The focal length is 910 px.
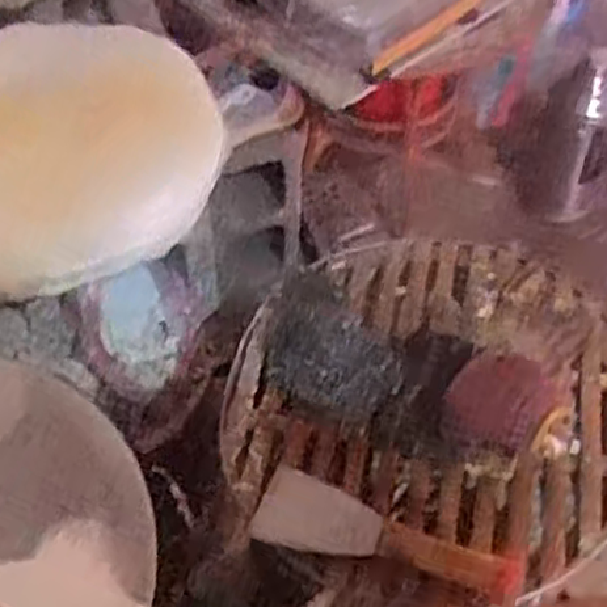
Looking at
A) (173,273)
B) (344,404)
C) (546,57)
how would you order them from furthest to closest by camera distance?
(546,57) > (173,273) > (344,404)

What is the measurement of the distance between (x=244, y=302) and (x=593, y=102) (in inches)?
29.91

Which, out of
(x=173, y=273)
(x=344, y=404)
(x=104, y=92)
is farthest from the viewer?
(x=173, y=273)

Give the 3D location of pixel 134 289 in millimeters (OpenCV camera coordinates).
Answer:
(-195, -17, 1049)

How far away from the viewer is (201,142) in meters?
0.954

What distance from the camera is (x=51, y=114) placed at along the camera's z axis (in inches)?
36.66

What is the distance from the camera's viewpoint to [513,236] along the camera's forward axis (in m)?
2.018

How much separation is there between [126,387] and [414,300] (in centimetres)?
33.5

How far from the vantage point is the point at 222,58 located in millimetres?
1538

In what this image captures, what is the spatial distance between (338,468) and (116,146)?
397mm

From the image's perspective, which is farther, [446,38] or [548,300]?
[446,38]

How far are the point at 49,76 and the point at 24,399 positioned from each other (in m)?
0.377

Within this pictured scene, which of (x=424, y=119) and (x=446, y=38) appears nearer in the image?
(x=446, y=38)

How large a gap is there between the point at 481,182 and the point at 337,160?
0.304 metres

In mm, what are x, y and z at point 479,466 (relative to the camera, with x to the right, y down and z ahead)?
(154, 143, 808)

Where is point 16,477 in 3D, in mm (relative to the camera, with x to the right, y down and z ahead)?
(-221, 134, 696)

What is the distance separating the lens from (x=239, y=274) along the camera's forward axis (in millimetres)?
1738

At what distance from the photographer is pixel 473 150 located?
184.9 cm

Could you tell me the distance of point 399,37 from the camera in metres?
1.353

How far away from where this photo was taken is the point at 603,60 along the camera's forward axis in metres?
1.671

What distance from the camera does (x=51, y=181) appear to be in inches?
35.98

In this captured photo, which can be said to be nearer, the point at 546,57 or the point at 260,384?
the point at 260,384
